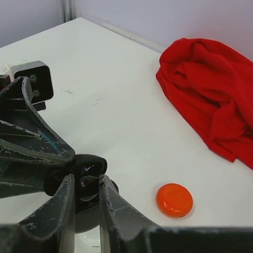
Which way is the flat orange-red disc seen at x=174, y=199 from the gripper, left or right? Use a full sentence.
The lateral correction needed for the flat orange-red disc seen at x=174, y=199 is to the right.
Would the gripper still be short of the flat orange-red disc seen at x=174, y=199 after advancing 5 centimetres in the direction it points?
Yes.
